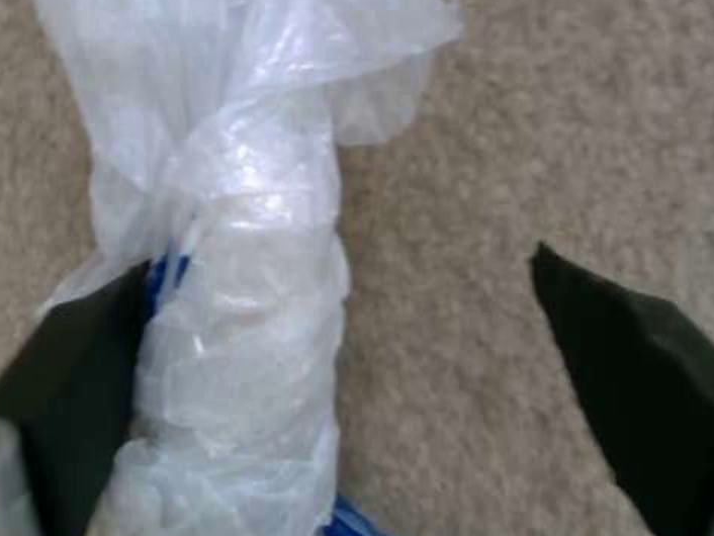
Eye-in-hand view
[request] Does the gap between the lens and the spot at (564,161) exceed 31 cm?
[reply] nope
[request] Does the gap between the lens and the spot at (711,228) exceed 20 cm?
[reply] nope
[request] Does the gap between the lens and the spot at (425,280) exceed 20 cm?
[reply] nope
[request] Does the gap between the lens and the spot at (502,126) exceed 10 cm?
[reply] yep
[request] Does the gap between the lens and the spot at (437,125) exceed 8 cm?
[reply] yep
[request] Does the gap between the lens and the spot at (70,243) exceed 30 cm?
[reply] nope
